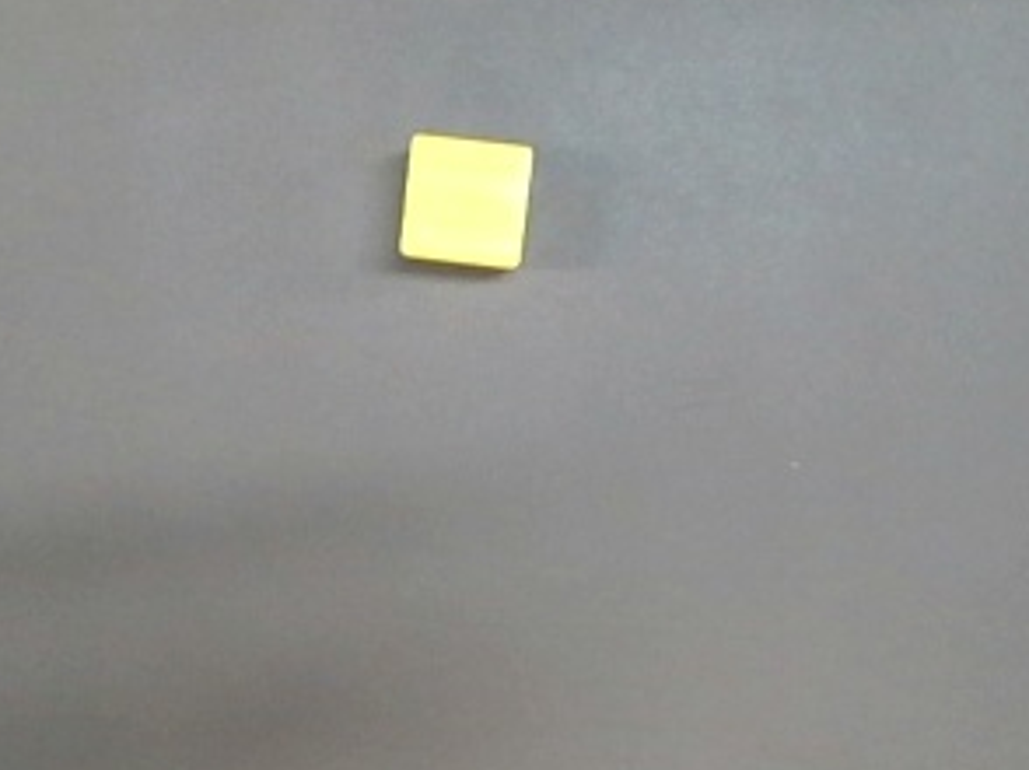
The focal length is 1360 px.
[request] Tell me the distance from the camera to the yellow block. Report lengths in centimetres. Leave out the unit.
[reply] 55.0
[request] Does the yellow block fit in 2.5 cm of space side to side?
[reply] No.
